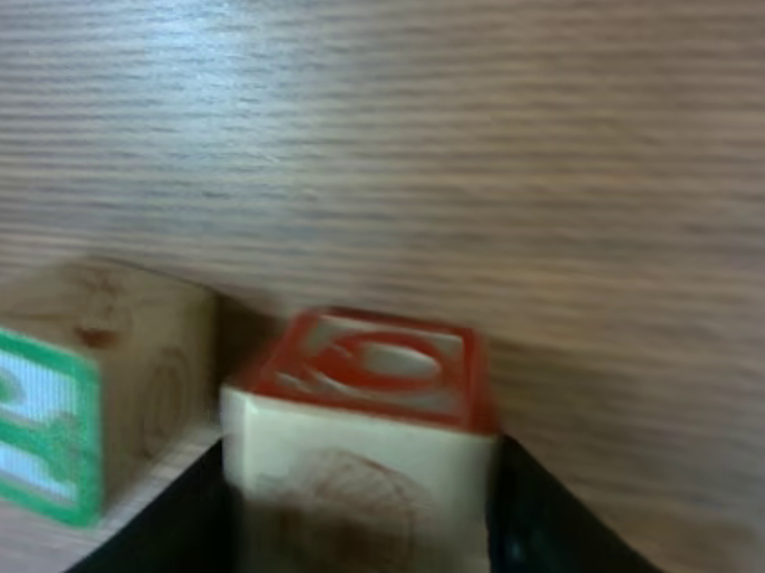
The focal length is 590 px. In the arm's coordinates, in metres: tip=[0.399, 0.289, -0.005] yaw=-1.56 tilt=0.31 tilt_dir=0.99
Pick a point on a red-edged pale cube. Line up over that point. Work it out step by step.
Red-edged pale cube: at (358, 411)
Spot straight below the gripper: (368, 461)
Offset right in the image ≈ 0.004 m
Offset up in the image ≈ 0.021 m
Image right, in the arm's axes = (cos(yaw), sin(yaw)) = (cos(-1.56), sin(-1.56)) = (0.011, -1.000)
Image up, in the arm's axes = (-sin(yaw), cos(yaw)) = (1.000, 0.011)
Move = offset right × image right + offset up × image up = 0.004 × (0.011, -1.000) + 0.021 × (1.000, 0.011) = (0.021, -0.004) m
Goal = tip + move = (0.399, 0.289) + (0.021, -0.004) = (0.420, 0.285) m
Distance to move = √(0.021² + (-0.004)²) = 0.021 m
Already lined up (within 0.02 m)? 0.021 ≥ 0.02, so no
